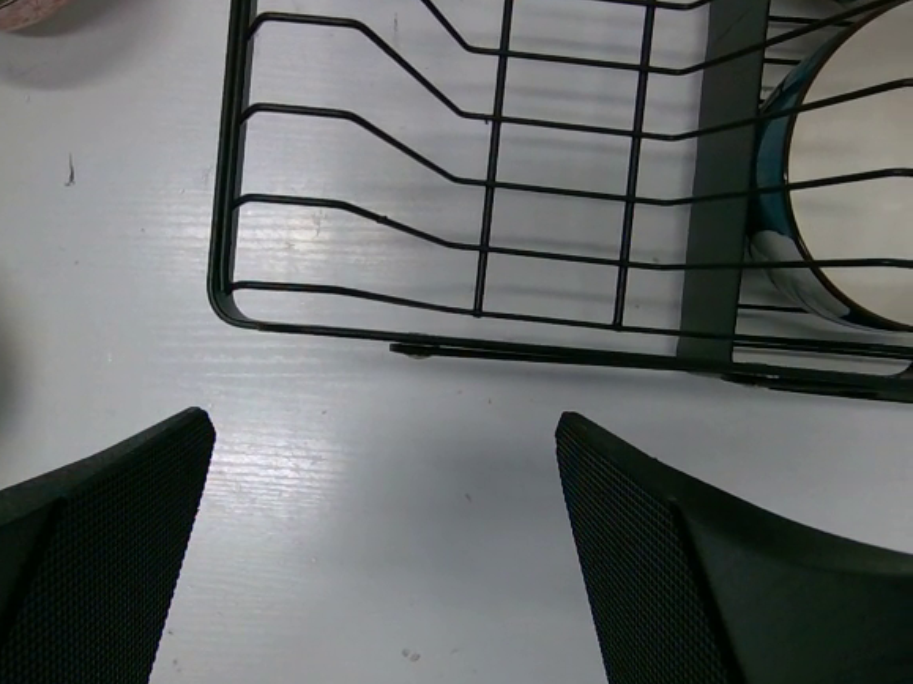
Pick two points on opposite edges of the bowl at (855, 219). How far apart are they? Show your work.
Actual size ≈ 9.4 cm
Edge pixels: (831, 41), (831, 319)
Size in pixels = 319 − 41 = 278 px
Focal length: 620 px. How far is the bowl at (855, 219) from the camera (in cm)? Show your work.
Distance = focal length × actual size ÷ size in pixels = 620 × 9.4 ÷ 278 = 21.0 cm
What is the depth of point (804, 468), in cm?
29.5
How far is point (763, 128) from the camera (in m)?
0.216
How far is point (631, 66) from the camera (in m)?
0.283
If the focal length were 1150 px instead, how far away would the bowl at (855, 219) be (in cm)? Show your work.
Distance = focal length × actual size ÷ size in pixels = 1150 × 9.4 ÷ 278 = 38.9 cm
